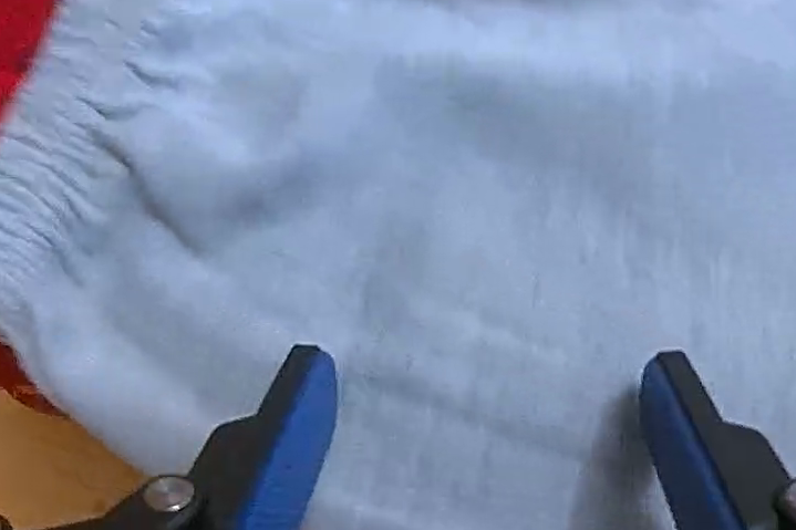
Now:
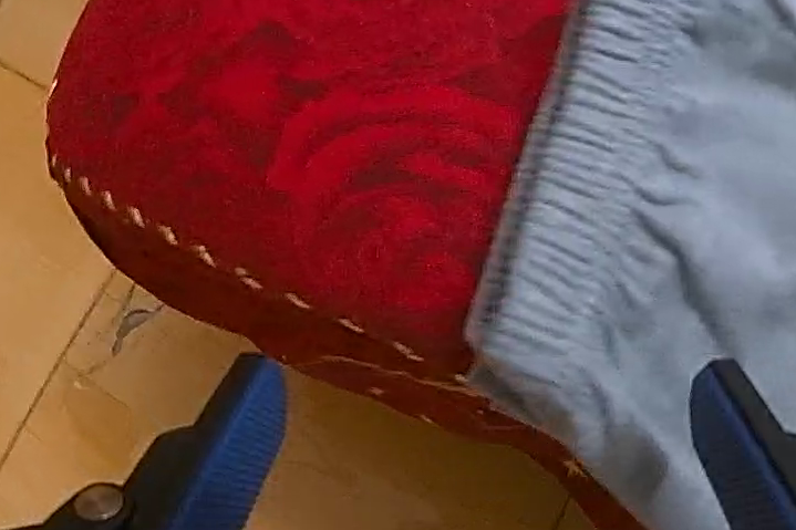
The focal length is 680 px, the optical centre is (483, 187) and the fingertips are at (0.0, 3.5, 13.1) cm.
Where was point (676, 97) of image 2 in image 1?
[159, 13]
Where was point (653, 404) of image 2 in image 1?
[126, 321]
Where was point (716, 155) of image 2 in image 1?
[213, 60]
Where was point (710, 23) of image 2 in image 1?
out of view
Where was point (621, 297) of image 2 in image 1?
[72, 214]
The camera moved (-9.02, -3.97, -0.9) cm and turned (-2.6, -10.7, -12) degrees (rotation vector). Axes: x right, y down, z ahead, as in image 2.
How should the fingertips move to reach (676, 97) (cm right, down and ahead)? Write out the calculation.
In image 1: (159, 13)
Lens distortion: too large to triangulate
Depth by eye ~ 16.8 cm
Right of the camera ~ 4.9 cm
Down from the camera ~ -2.3 cm
From the fingertips = (right, down, depth) - fingertips = (4.9, -2.3, 16.8) - (0.0, 3.5, 13.1) = (4.9, -5.8, 3.7) cm
Would the fingertips close on that exact spot? no
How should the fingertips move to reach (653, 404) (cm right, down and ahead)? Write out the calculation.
In image 1: (126, 321)
Lens distortion: too large to triangulate
Depth by eye ~ 13.9 cm
Right of the camera ~ 3.7 cm
Down from the camera ~ 4.7 cm
From the fingertips = (right, down, depth) - fingertips = (3.7, 4.7, 13.9) - (0.0, 3.5, 13.1) = (3.7, 1.2, 0.8) cm
Would the fingertips close on that exact spot? maybe
